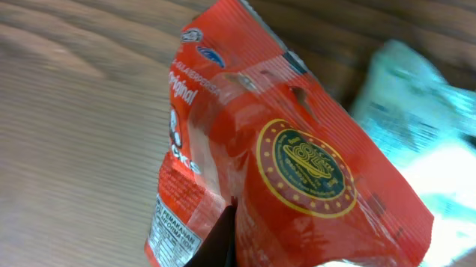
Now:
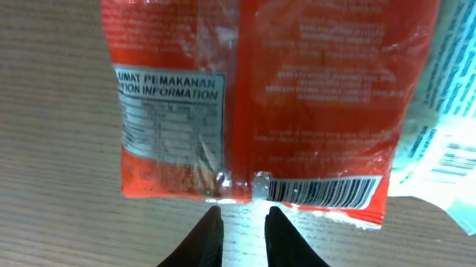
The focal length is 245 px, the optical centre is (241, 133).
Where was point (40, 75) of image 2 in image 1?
[99, 165]
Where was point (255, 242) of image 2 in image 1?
out of view
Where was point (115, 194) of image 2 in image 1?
[136, 250]
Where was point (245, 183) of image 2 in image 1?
out of view
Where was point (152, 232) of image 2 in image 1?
out of view
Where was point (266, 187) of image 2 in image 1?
out of view
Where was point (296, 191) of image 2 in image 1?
out of view
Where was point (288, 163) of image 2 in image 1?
out of view
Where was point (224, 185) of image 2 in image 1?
out of view
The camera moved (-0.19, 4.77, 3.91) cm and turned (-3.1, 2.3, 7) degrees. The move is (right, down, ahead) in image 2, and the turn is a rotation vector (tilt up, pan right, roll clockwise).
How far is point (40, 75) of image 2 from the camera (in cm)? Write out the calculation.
Match in image 1: (99, 165)
Lens distortion: small
Corrected for the turn = (99, 165) rotated by (3.1, -2.3, -7) degrees = (91, 170)
Shift in y = 170 - 75 = 95 px
Pixels from centre = 170 - 133 = 37 px
Depth = (focal length · move down - pixels from centre · move ahead) / shift = (245 · 4.77 - 37 · 3.91) / 95 = (1168.65 - 144.67) / 95 = 1023.98 / 95 = 10.8 cm
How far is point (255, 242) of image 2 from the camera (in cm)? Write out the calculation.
Match in image 1: out of view, so can't triangulate
Depth ≈ 13.5 cm
